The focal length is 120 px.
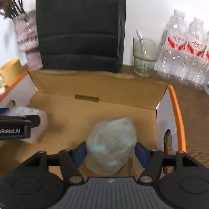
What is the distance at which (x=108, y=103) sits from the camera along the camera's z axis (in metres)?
0.255

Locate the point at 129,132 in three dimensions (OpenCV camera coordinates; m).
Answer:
(0.025, 0.029, 0.120)

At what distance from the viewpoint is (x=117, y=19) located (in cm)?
21.0

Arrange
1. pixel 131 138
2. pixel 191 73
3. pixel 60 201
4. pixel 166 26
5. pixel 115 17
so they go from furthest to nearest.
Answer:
pixel 191 73
pixel 166 26
pixel 115 17
pixel 131 138
pixel 60 201

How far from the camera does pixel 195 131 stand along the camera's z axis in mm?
198

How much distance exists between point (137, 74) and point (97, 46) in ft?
0.490

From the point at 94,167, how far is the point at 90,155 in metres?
0.016

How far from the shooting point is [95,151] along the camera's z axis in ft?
0.366

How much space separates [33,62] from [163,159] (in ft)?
1.590

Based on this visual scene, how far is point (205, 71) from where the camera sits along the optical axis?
0.872 ft

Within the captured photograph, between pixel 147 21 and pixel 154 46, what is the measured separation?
8.3 centimetres

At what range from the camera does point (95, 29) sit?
0.245m

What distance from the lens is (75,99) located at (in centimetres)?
26.6

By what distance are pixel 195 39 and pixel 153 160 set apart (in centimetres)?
33.8

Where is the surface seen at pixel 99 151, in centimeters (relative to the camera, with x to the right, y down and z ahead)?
(-0.5, 4.6, 11.1)

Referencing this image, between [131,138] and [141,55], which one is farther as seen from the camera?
[141,55]

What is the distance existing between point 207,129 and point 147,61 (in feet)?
0.789

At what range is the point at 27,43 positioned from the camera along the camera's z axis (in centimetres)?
30.9

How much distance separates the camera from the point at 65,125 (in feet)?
0.722

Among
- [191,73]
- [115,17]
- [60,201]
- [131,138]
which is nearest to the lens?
[60,201]

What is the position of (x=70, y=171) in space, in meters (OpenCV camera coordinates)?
(-0.021, 0.039, 0.060)

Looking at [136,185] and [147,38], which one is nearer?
[136,185]

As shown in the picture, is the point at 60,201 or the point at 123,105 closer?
the point at 60,201
